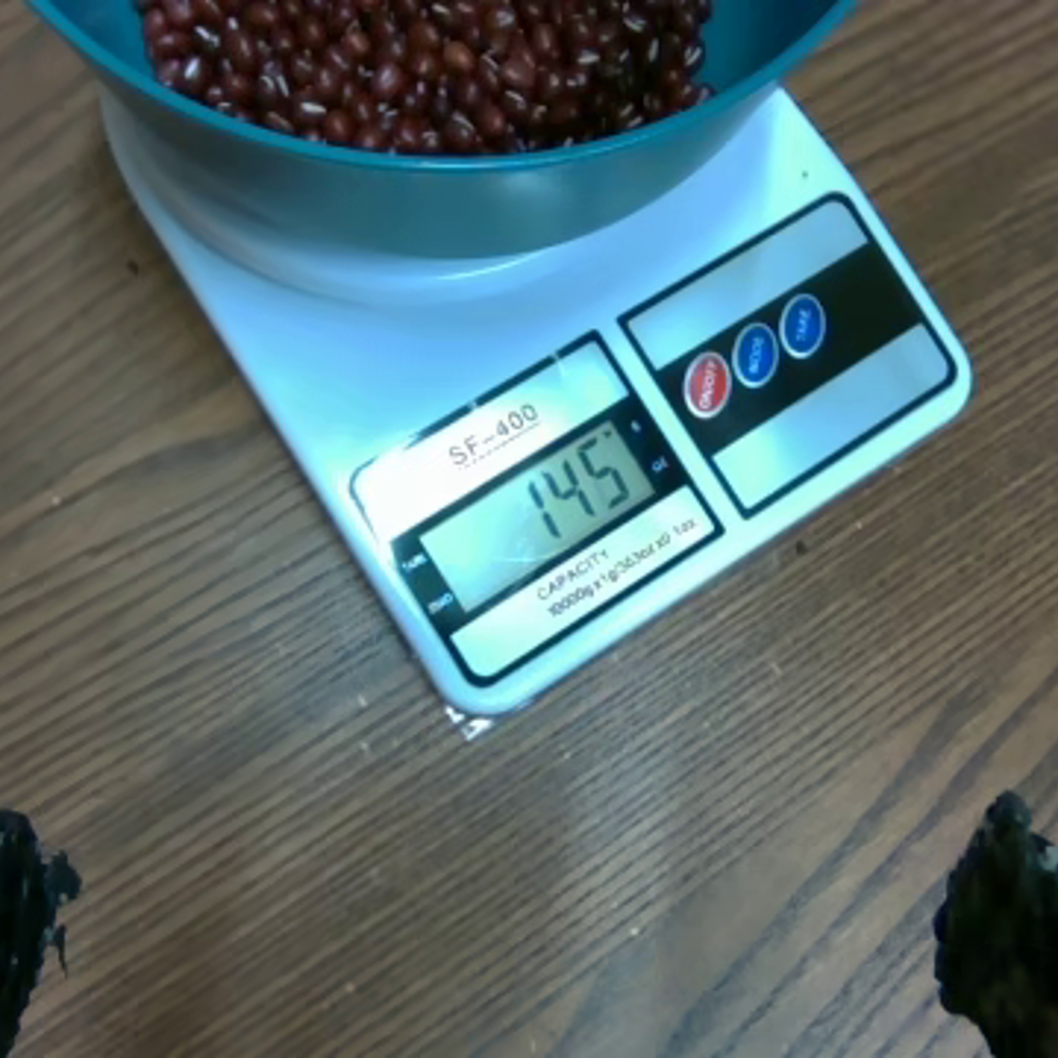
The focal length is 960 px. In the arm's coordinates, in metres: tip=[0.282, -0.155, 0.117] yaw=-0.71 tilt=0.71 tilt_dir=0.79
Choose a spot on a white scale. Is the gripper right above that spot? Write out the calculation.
White scale: pixel (568, 412)
Where the gripper would land: (481, 818)
Offset right in the image: about 0.017 m
Offset up in the image: about 0.090 m
Image right, in the arm's axes = (cos(yaw), sin(yaw)) = (cos(-0.71), sin(-0.71)) = (0.758, -0.652)
Image up, in the arm's axes = (-sin(yaw), cos(yaw)) = (0.652, 0.758)
Move = offset right * image right + offset up * image up = 0.017 * (0.758, -0.652) + 0.090 * (0.652, 0.758) = (0.072, 0.057) m
Target = tip + move = (0.282, -0.155) + (0.072, 0.057) = (0.354, -0.098) m
Distance to move = sqrt(0.072^2 + 0.057^2) = 0.092 m
Lined up (within 0.02 m)? 0.092 >= 0.02, so no
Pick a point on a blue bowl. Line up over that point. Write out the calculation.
Blue bowl: pixel (401, 204)
Where the gripper would land: (481, 818)
Offset right in the image: about -0.017 m
Offset up in the image: about 0.099 m
Image right, in the arm's axes = (cos(yaw), sin(yaw)) = (cos(-0.71), sin(-0.71)) = (0.758, -0.652)
Image up, in the arm's axes = (-sin(yaw), cos(yaw)) = (0.652, 0.758)
Move = offset right * image right + offset up * image up = -0.017 * (0.758, -0.652) + 0.099 * (0.652, 0.758) = (0.052, 0.086) m
Target = tip + move = (0.282, -0.155) + (0.052, 0.086) = (0.334, -0.069) m
Distance to move = sqrt(0.052^2 + 0.086^2) = 0.100 m
Lined up before the move (within 0.02 m)? 0.100 >= 0.02, so no
